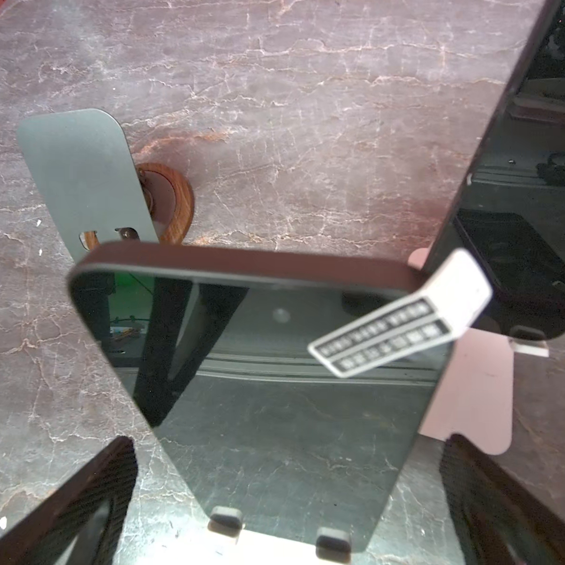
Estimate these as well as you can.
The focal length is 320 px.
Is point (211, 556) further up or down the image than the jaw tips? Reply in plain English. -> Point (211, 556) is further down in the image.
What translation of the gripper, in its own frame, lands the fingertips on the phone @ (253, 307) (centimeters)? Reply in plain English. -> Your fingertips get to the phone @ (253, 307) if you move the hand 0.4 centimetres left, 5.8 centimetres up and 1.5 centimetres back.
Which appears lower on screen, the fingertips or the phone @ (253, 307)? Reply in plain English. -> In the image, the fingertips appear lower than the phone @ (253, 307).
